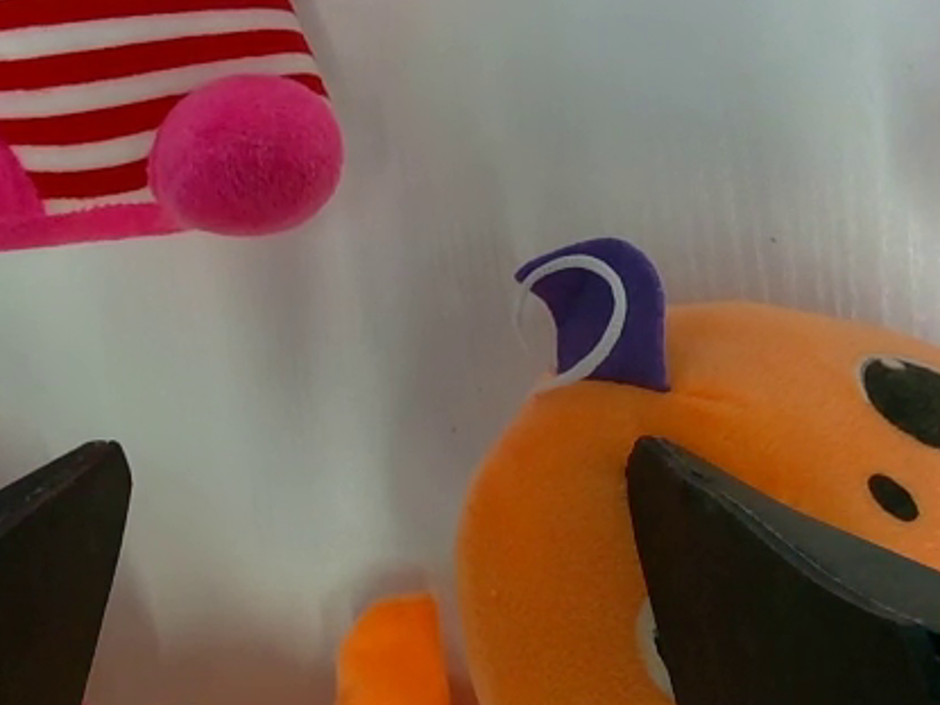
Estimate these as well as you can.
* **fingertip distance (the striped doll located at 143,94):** 3.9 inches
